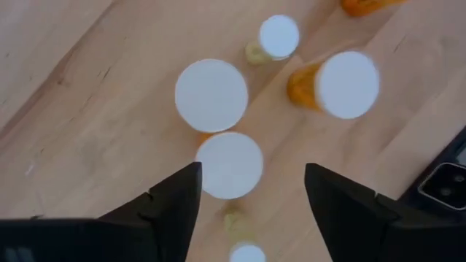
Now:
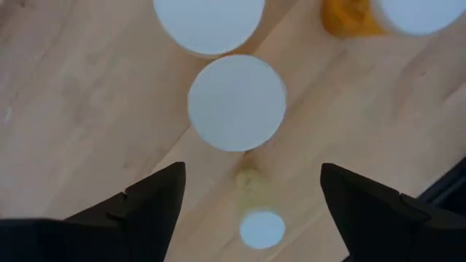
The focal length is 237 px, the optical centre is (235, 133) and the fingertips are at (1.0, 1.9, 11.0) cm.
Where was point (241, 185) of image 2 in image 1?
[228, 223]
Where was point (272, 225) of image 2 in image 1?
[255, 257]
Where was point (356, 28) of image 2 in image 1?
[311, 104]
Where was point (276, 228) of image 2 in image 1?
[258, 259]
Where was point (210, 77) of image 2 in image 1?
[210, 148]
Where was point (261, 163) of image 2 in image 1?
[245, 208]
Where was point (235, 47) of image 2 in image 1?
[227, 128]
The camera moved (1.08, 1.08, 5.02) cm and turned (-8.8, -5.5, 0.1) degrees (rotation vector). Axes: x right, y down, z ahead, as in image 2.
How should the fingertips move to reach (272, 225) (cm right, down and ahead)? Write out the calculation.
In image 1: (255, 257)
Lens distortion: small
With the camera's turn undone = (255, 257) rotated by (8.8, 5.5, -0.1) degrees = (276, 215)
Parallax in y = 215 - 225 = -10 px
Pixels from centre = 215 - 133 = 82 px
Depth = (focal length * move down - pixels from centre * move ahead) / parallax = (237 * 1.08 - 82 * 5.02) / (-10) = (255.96 - 411.64) / (-10) = -155.68 / (-10) = 15.6 cm
Right of the camera = (x - centre x) * depth / focal length = (272 - 235) * 15.6 / 237 = 2.4 cm
Down from the camera = (y - centre y) * depth / focal length = (225 - 133) * 15.6 / 237 = 6.1 cm
From the fingertips = (right, down, depth) - fingertips = (2.4, 6.1, 15.6) - (1.0, 1.9, 11.0) = (1.4, 4.2, 4.6) cm
Between the fingers? no
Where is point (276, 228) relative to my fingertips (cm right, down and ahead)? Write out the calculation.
In image 1: (258, 259)
Lens distortion: small
With the camera's turn undone = (258, 259) rotated by (8.8, 5.5, -0.1) degrees = (279, 217)
Parallax in y = 217 - 228 = -11 px
Pixels from centre = 217 - 133 = 84 px
Depth = (focal length * move down - pixels from centre * move ahead) / parallax = (237 * 1.08 - 84 * 5.02) / (-11) = (255.96 - 421.68) / (-11) = -165.72 / (-11) = 15.1 cm
Right of the camera = (x - centre x) * depth / focal length = (276 - 235) * 15.1 / 237 = 2.6 cm
Down from the camera = (y - centre y) * depth / focal length = (228 - 133) * 15.1 / 237 = 6.1 cm
From the fingertips = (right, down, depth) - fingertips = (2.6, 6.1, 15.1) - (1.0, 1.9, 11.0) = (1.6, 4.2, 4.1) cm
Between the fingers? no
